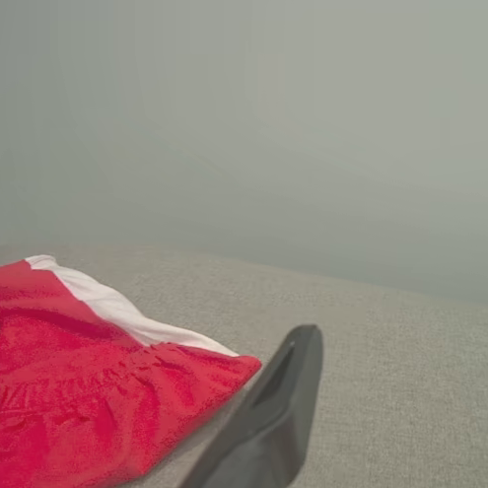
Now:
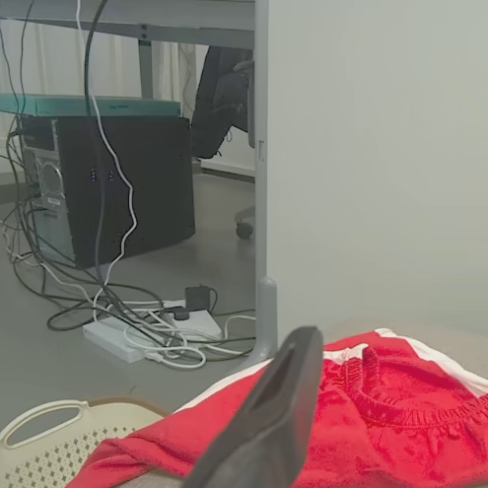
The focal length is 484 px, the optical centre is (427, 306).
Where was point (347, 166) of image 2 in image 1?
[12, 23]
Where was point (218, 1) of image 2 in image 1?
out of view
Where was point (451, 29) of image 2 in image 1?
out of view
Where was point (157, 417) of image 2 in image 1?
out of view
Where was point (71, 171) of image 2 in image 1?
out of view
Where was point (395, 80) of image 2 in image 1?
out of view
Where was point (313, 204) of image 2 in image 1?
out of view
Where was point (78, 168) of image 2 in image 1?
out of view
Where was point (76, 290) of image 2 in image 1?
out of view
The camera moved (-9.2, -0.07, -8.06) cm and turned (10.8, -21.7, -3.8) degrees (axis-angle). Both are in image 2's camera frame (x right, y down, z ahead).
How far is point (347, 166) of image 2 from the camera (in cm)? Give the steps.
Same point in image 1: (12, 23)
Lens distortion: too large to triangulate
Depth by eye ≈ 82.4 cm
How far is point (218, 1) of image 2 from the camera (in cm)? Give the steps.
Same point in image 1: out of view, so can't triangulate
Depth by eye ≈ 83.5 cm
